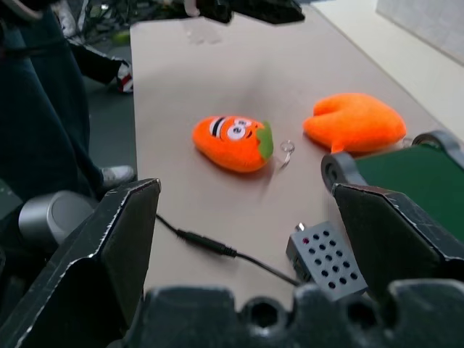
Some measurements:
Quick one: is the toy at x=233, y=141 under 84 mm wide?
yes
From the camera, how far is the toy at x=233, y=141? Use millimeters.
Its depth is about 292 mm.
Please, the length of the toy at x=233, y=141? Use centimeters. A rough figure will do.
I'd guess 9 cm.
